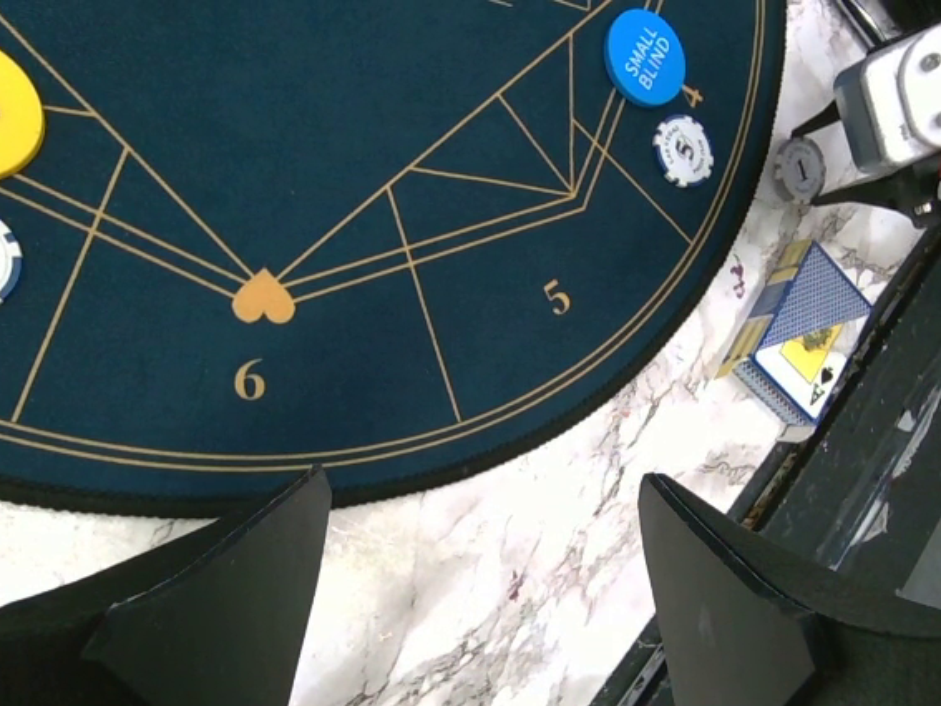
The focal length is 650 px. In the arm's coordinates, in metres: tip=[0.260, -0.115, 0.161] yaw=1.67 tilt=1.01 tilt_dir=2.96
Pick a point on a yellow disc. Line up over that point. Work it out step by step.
Yellow disc: pixel (10, 117)
Going straight down, the gripper lands at: (358, 474)
Gap right in the image ≈ -0.126 m
Gap up in the image ≈ 0.126 m
Image right, in the arm's axes = (cos(yaw), sin(yaw)) = (cos(1.67), sin(1.67)) = (-0.099, 0.995)
Image up, in the arm's axes = (-sin(yaw), cos(yaw)) = (-0.995, -0.099)
Move = gap right · image right + gap up · image up = -0.126 · (-0.099, 0.995) + 0.126 · (-0.995, -0.099) = (-0.113, -0.138) m
Goal = tip + move = (0.260, -0.115) + (-0.113, -0.138) = (0.147, -0.253) m
Distance to move = √((-0.113)² + (-0.138)²) = 0.178 m
Already lined up (within 0.02 m)? 0.178 ≥ 0.02, so no
